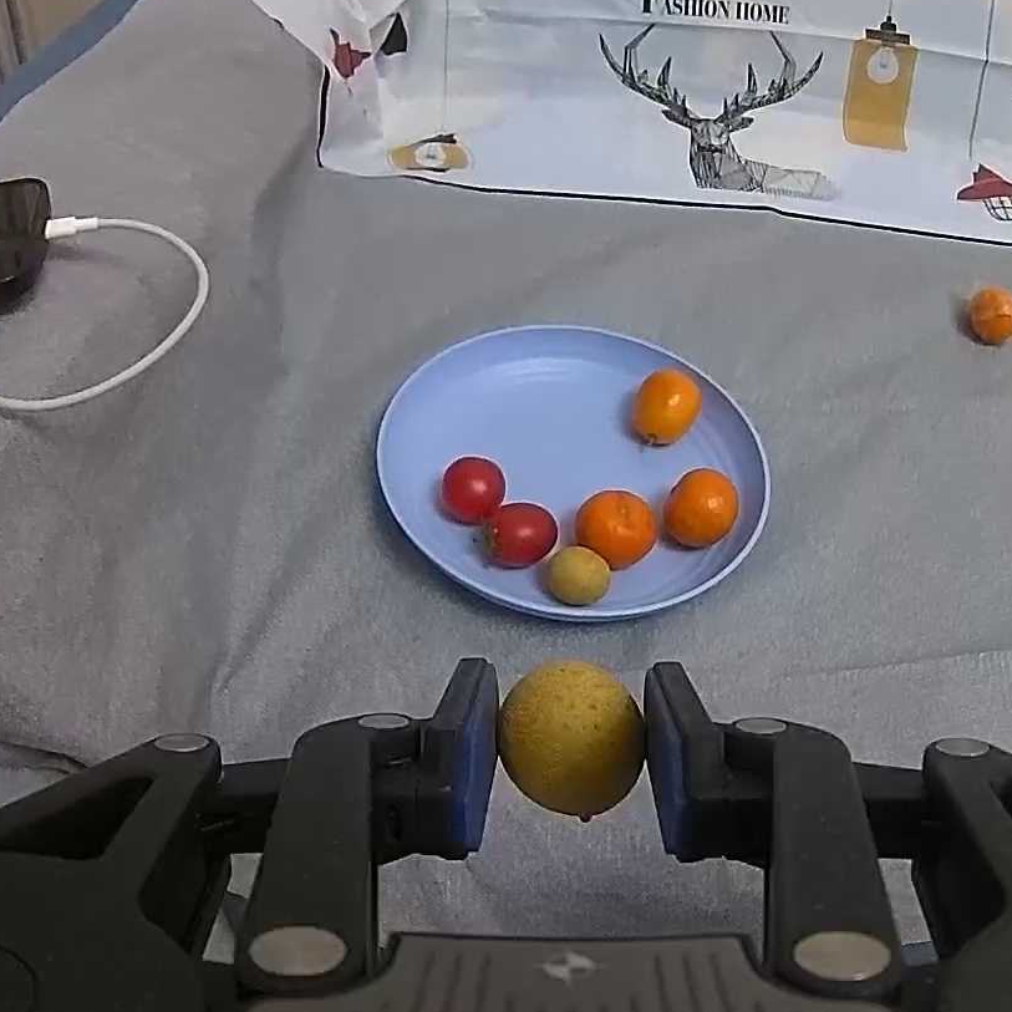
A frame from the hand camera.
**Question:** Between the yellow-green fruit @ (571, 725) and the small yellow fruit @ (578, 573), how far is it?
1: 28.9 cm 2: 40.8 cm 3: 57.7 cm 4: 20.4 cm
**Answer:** 1

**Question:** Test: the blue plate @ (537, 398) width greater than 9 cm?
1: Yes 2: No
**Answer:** 1

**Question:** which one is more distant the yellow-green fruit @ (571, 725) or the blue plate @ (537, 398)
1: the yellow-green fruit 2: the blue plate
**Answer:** 2

